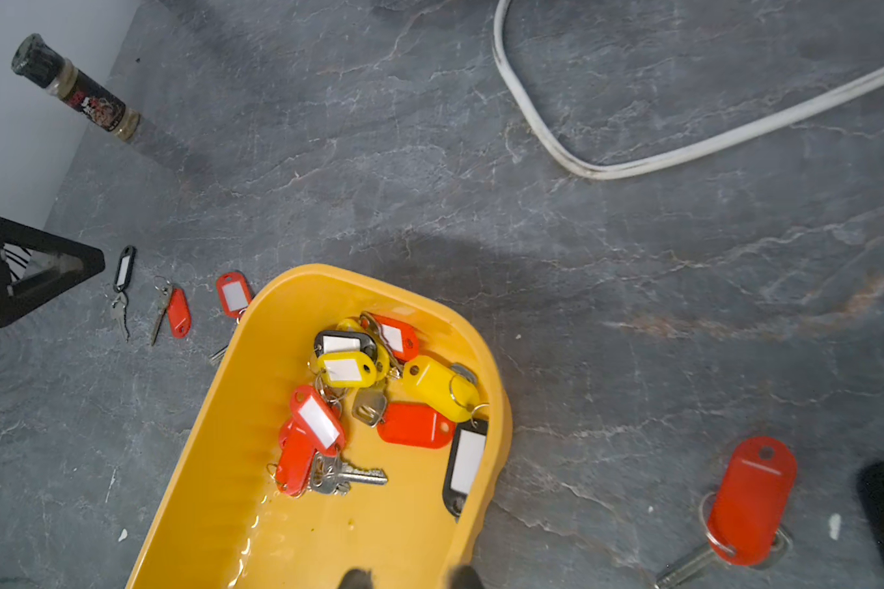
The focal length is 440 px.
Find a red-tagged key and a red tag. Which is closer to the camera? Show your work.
Red-tagged key: pixel (415, 426), depth ≈ 25.0 cm
Red tag: pixel (754, 494), depth ≈ 17.2 cm
Compare the depths: 17.2 < 25.0
Closer: red tag
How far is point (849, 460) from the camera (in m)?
0.17
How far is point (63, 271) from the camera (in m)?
0.30
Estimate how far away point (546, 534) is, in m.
0.21
